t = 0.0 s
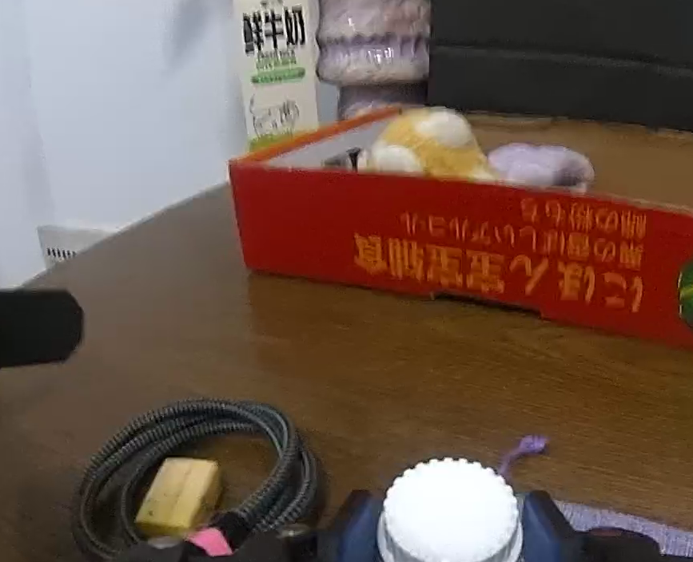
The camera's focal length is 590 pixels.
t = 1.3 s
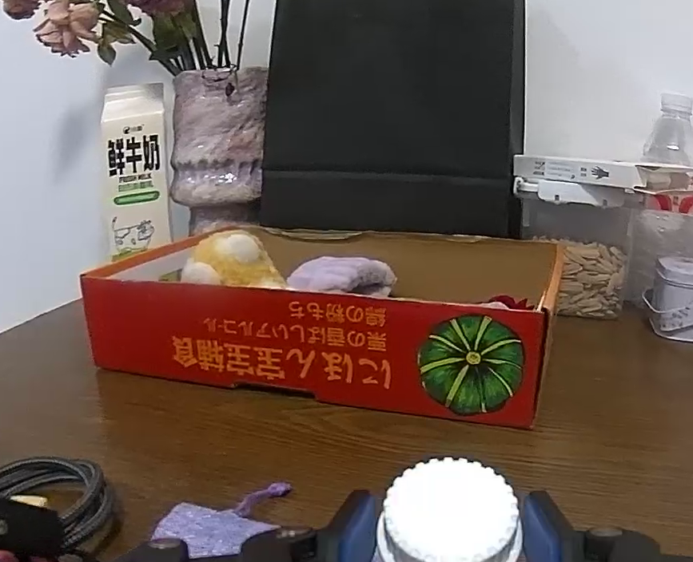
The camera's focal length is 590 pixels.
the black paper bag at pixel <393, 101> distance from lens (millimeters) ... 533
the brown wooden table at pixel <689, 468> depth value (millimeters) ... 257
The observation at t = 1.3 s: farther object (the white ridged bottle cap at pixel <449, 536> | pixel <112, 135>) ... pixel <112, 135>
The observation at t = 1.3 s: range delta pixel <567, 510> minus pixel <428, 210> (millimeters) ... -300
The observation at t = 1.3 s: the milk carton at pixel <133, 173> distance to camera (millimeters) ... 608
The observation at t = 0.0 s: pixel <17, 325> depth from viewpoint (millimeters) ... 124
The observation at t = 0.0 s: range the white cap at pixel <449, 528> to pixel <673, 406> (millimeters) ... 142
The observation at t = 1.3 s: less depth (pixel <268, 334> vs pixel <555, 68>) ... pixel <268, 334>
